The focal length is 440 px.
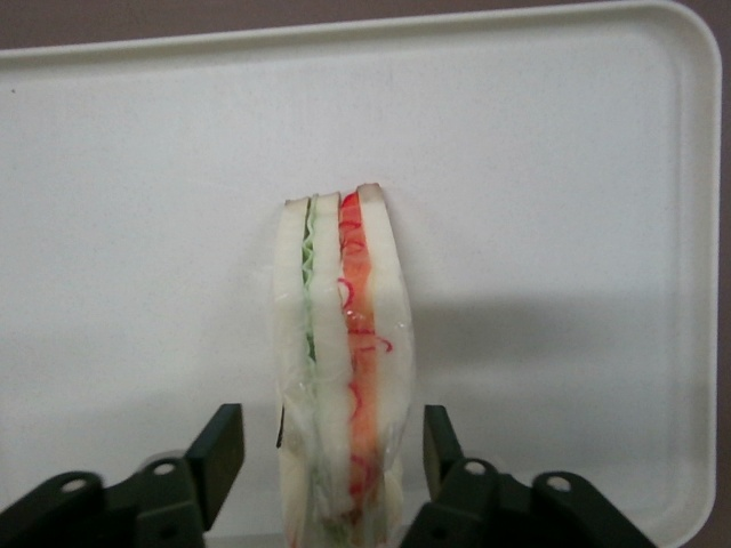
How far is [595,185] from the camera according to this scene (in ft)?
0.697

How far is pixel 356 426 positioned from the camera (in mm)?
142

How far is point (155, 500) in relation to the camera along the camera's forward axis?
0.325 ft

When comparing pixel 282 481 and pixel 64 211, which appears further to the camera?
pixel 64 211

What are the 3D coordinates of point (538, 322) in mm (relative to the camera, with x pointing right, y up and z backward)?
(84, -21, -220)

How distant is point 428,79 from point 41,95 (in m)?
0.183

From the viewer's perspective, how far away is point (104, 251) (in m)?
0.217

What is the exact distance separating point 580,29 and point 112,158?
0.230 meters

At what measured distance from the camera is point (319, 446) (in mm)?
140

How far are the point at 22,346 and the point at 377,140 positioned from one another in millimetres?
205

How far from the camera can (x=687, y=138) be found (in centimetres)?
21.0

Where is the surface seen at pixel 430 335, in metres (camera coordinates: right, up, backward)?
(0.031, -0.027, -0.221)

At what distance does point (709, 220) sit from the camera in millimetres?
213

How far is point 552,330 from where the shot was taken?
0.220 metres

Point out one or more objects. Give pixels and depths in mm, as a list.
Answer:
- sandwich (342, 365): 153 mm

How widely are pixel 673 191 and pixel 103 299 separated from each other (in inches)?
11.20

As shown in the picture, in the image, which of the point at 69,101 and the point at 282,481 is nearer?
the point at 282,481
